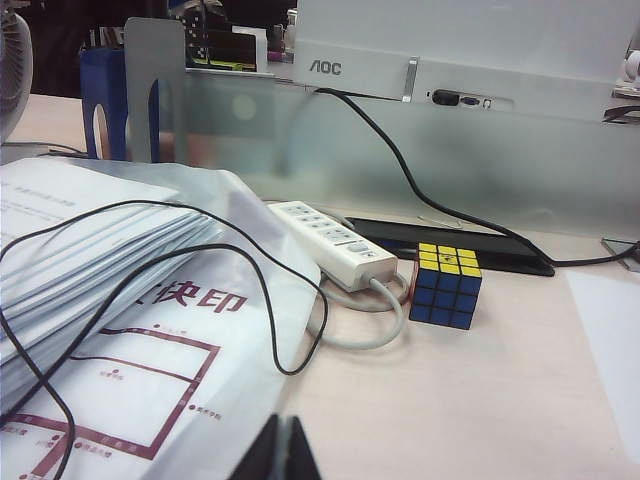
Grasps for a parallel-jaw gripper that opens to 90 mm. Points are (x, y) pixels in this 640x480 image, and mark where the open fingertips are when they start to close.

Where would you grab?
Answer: [[401, 279], [482, 292]]

